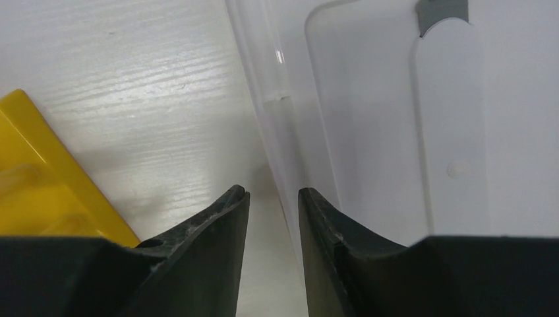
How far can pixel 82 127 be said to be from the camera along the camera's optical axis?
0.151m

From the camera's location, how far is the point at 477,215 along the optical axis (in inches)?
7.47

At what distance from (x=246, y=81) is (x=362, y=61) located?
0.066 metres

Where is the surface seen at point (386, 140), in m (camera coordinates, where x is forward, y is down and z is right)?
(0.169, -0.010, 0.065)

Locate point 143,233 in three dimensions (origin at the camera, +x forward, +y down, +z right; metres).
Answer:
(0.170, 0.046, -0.080)

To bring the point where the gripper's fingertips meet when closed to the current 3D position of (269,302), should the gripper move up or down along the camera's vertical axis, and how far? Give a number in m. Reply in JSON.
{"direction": "down", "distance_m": 0.080}

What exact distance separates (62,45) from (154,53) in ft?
0.146

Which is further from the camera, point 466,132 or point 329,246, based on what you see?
point 466,132

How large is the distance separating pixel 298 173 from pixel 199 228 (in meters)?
0.089

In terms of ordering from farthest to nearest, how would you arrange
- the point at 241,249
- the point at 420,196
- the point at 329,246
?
the point at 420,196 → the point at 241,249 → the point at 329,246

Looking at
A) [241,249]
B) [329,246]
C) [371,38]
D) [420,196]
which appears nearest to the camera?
[329,246]

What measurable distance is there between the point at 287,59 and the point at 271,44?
0.45 inches

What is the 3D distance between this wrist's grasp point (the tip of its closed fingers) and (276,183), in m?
0.020

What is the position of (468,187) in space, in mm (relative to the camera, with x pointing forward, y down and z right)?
(183, 19, 124)

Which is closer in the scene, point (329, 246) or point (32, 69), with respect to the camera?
point (329, 246)

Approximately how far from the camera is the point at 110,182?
160mm

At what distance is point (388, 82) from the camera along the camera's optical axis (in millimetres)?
162

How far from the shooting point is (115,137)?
0.505 feet

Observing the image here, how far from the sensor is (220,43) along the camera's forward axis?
0.147 meters

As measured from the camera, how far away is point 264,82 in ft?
0.503

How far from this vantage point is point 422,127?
169mm

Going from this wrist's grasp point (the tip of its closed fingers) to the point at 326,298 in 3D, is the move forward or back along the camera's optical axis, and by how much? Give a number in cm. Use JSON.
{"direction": "back", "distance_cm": 7.4}

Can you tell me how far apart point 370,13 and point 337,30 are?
0.020 metres

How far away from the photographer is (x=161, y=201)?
0.544ft

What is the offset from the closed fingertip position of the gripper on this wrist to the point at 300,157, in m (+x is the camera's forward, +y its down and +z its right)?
(0.016, -0.018, 0.016)

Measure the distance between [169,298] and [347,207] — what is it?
141 mm
